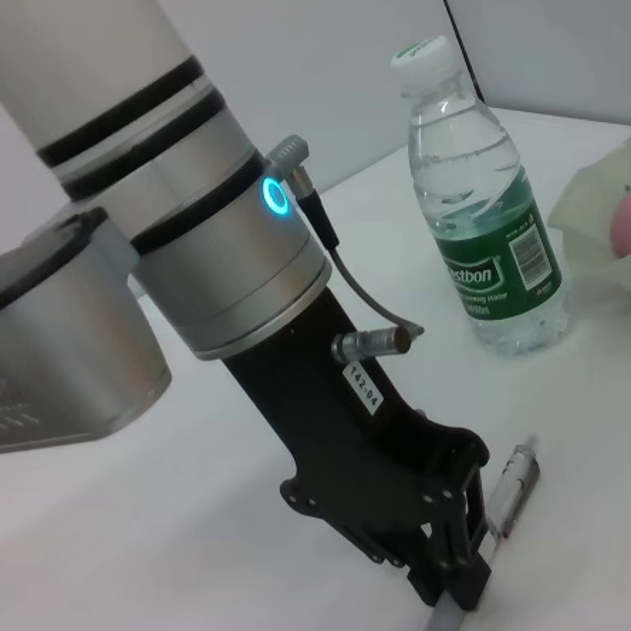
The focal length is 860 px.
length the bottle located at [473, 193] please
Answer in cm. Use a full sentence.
End to end, the bottle located at [473, 193] spans about 18.0 centimetres.
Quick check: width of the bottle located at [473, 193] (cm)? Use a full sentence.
To fit around the bottle located at [473, 193], the fingers should spread 5.7 centimetres.
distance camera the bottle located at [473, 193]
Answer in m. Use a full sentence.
The z-distance from the camera to the bottle located at [473, 193] is 0.445 metres.
